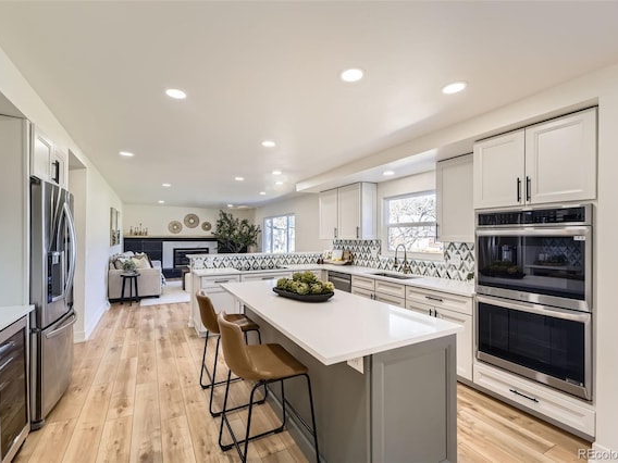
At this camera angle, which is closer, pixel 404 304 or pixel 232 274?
pixel 404 304

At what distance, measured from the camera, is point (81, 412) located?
7.63ft

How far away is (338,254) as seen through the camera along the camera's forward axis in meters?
5.51

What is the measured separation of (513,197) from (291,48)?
199cm

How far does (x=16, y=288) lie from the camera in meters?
1.97

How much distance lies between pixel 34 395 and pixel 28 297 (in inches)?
27.3

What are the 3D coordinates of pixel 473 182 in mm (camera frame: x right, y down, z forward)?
(1472, -443, 2772)

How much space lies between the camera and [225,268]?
4.64 m

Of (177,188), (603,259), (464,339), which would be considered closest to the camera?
(603,259)

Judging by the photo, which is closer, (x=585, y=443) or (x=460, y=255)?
(x=585, y=443)

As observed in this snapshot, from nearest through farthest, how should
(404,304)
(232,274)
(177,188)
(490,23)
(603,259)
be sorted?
(490,23) → (603,259) → (404,304) → (232,274) → (177,188)

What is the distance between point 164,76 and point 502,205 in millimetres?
2681

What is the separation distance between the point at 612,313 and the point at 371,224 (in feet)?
9.96

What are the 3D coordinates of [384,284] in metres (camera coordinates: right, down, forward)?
(0.92, 0.64, 3.74)

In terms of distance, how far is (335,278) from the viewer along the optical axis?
4800mm

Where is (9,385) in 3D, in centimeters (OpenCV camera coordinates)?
(-175, 90, 172)

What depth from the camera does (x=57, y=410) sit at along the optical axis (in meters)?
2.34

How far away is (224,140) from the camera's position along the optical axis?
10.7 feet

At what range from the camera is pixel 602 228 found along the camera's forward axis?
195 centimetres

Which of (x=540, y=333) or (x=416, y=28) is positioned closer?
(x=416, y=28)

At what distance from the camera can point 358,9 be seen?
138 cm

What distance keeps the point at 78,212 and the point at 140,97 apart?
2.48 m

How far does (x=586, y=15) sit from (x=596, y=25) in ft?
0.43
